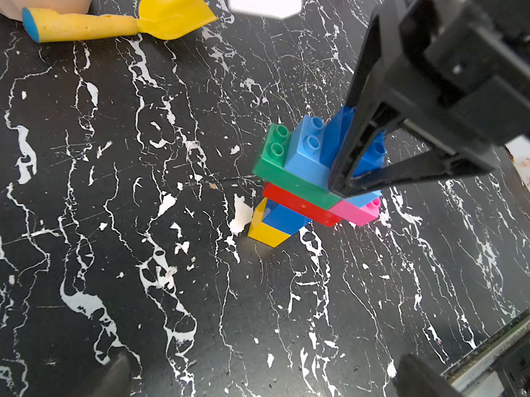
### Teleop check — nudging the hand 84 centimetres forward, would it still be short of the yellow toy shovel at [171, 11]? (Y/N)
N

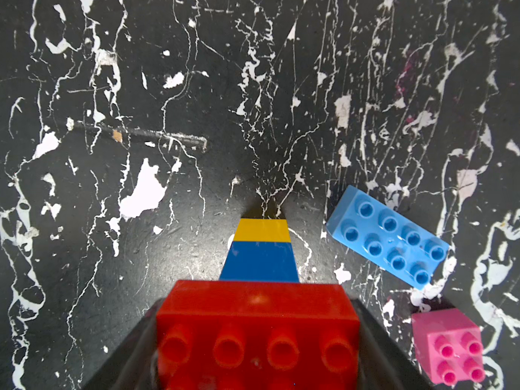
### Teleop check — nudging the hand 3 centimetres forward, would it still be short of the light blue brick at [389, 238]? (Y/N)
Y

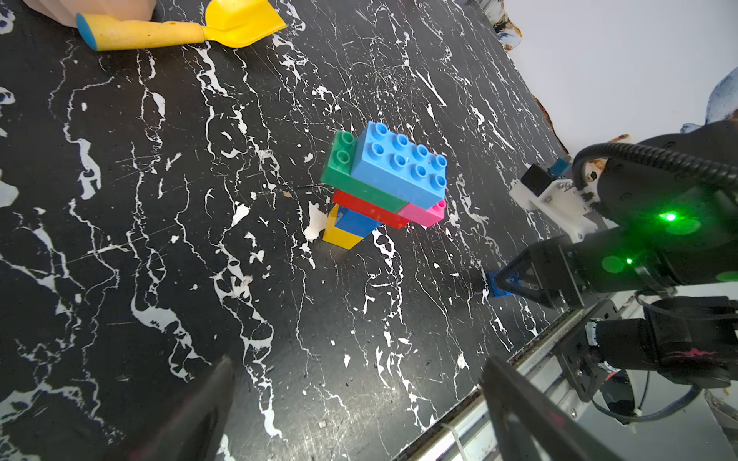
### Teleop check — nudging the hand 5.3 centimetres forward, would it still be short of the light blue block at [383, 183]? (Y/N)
Y

